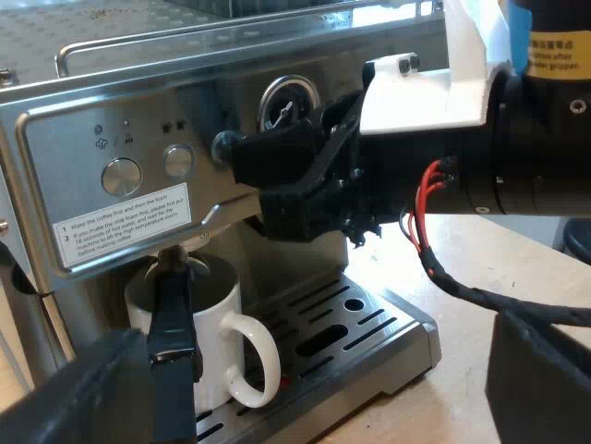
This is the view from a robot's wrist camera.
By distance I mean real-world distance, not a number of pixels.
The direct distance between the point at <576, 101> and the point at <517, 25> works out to 1.3 in.
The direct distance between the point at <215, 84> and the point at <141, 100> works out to 1.6 in.
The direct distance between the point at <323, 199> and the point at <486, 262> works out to 21.0 in.
